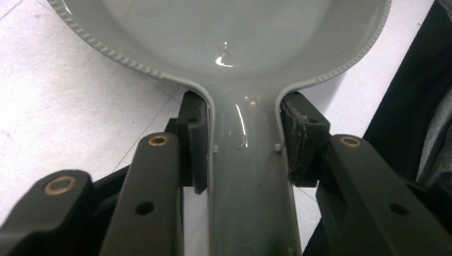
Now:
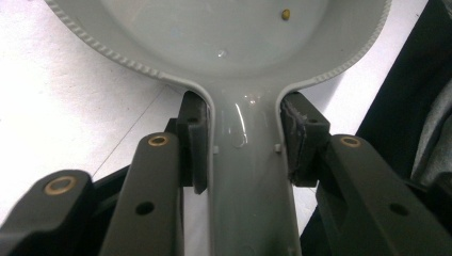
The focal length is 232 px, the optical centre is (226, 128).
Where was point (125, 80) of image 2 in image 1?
[130, 94]
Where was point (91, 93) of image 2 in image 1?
[96, 107]
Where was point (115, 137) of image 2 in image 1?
[121, 150]
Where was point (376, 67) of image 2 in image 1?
[379, 77]
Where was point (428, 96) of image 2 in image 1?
[431, 102]
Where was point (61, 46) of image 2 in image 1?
[67, 61]
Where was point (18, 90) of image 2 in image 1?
[26, 105]
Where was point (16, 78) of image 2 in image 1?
[24, 93]
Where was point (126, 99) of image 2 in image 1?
[131, 113]
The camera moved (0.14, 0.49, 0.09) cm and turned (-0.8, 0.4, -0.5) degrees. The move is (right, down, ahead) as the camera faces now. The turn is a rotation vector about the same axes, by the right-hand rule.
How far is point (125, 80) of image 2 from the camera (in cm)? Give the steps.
Match in image 1: (130, 94)
Lens distortion: small
Corrected for the turn = (130, 94) rotated by (0.8, -0.4, 0.5) degrees = (128, 90)
Shift in y = 90 − 80 = 10 px
Pixels from centre = 90 − 128 = -38 px
Depth = (focal length × move down − pixels from centre × move ahead) ÷ shift = (232 × 0.49 − (-38) × 0.09) ÷ 10 = (113.68 − (-3.42)) ÷ 10 = 117.1 ÷ 10 = 11.7 cm
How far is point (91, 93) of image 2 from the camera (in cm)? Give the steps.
Match in image 1: (96, 107)
Lens distortion: small
Corrected for the turn = (96, 107) rotated by (0.8, -0.4, 0.5) degrees = (94, 102)
Shift in y = 102 − 93 = 9 px, too small to triangulate
Estimated depth ≈ 11.7 cm
